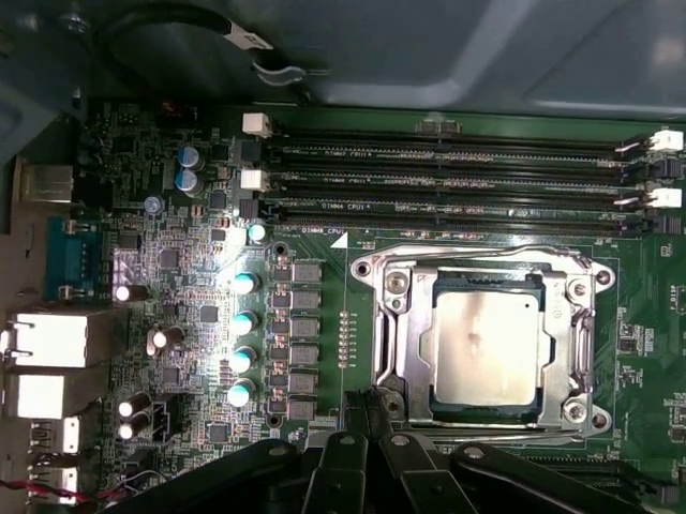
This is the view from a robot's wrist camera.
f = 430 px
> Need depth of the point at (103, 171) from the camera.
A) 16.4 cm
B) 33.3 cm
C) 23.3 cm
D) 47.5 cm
A
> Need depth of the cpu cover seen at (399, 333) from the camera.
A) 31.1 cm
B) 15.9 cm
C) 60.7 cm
B
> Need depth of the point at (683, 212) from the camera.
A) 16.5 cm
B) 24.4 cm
A
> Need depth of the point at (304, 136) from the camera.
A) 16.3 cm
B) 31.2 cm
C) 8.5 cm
A
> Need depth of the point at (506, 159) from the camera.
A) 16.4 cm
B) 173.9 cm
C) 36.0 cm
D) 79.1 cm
A
